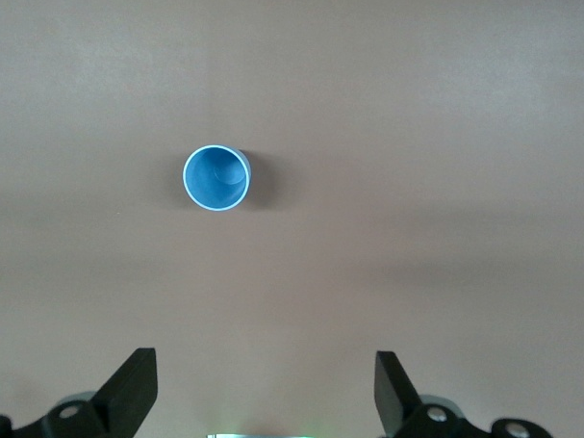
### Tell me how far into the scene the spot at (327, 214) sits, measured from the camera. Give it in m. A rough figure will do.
0.56

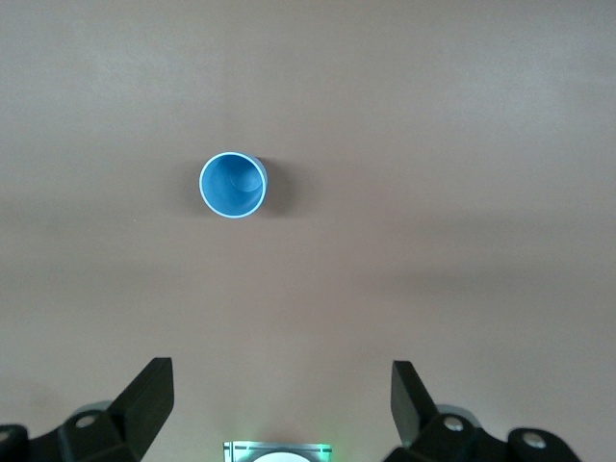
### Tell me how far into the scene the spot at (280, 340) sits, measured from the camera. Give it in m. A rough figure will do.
0.61

